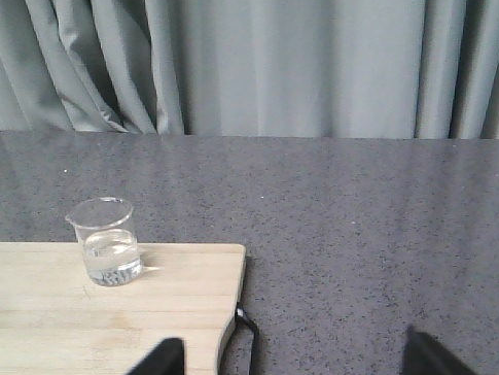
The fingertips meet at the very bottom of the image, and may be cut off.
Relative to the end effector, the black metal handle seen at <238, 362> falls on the left.
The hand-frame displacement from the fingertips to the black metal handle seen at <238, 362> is 4.4 cm left, 15.4 cm down and 22.5 cm forward.
